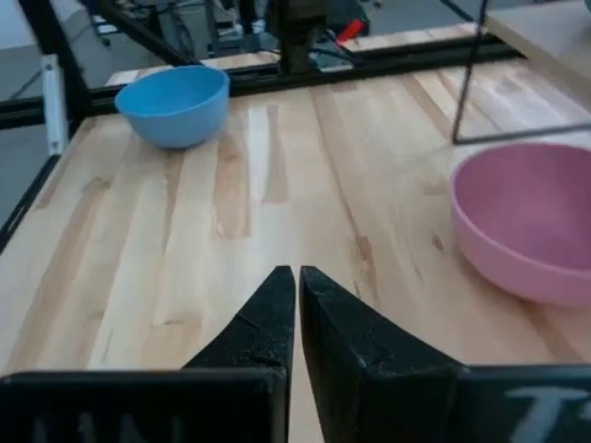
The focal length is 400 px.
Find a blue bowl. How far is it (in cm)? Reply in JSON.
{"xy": [195, 94], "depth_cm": 58.3}
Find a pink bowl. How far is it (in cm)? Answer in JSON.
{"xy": [558, 204], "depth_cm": 34.4}
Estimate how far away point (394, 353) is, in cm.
6.3
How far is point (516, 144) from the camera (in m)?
0.343
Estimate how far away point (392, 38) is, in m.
0.743
